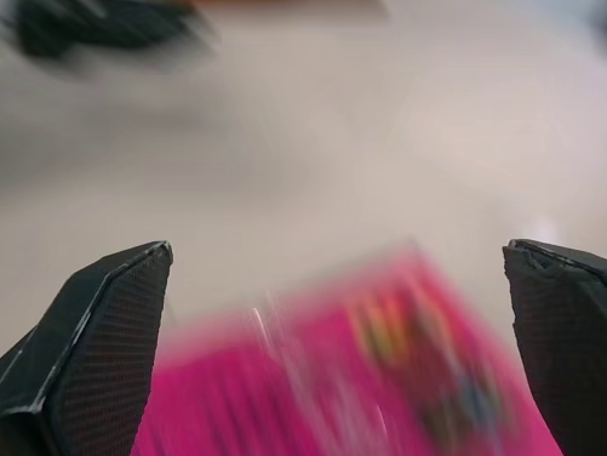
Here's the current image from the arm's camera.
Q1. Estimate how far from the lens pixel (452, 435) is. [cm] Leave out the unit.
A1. 18.1

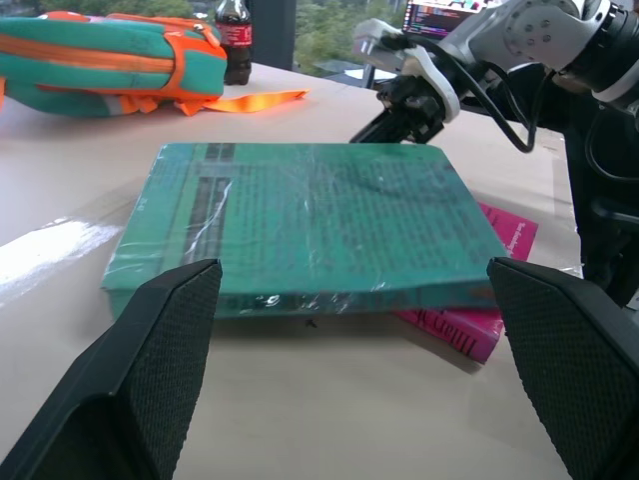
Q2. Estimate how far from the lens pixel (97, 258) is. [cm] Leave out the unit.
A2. 26.8

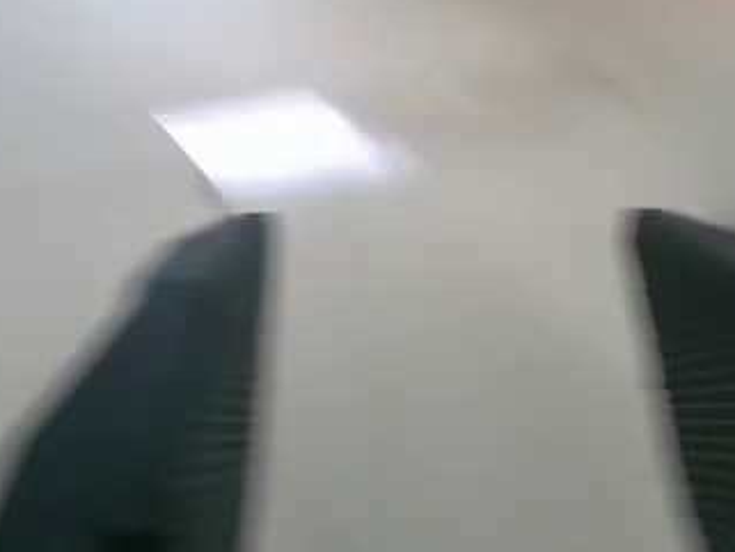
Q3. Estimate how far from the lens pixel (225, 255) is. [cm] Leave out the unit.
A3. 8.7

